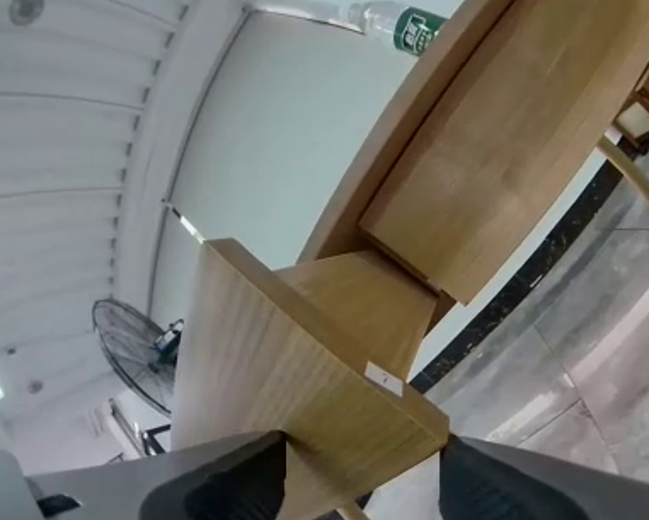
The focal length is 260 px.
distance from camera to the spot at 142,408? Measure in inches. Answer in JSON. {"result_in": 140.0}
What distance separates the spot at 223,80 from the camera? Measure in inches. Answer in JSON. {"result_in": 79.9}
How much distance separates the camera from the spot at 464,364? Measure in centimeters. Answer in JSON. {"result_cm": 98.9}
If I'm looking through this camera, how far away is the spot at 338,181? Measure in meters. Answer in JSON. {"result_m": 1.591}
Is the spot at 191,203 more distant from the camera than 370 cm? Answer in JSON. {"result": false}
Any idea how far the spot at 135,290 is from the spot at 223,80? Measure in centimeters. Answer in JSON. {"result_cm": 246.3}
